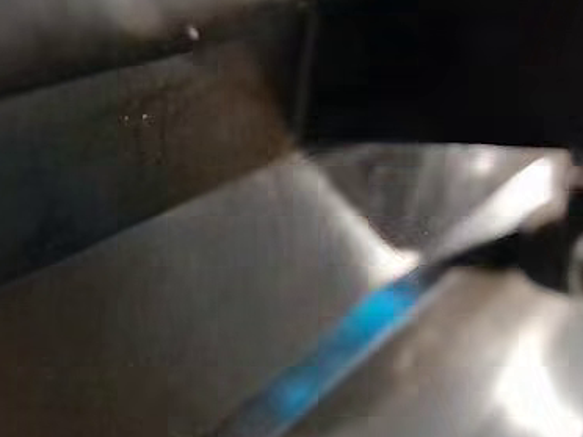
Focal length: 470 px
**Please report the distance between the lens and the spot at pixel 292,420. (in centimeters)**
9.9 centimeters.

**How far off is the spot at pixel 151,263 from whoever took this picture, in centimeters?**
8.4 centimeters.

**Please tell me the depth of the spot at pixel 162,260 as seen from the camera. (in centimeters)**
8.5 centimeters.

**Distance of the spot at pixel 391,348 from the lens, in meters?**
0.112 meters.

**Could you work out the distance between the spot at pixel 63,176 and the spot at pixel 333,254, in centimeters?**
5.2 centimeters.

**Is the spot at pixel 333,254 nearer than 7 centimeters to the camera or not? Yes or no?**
No.

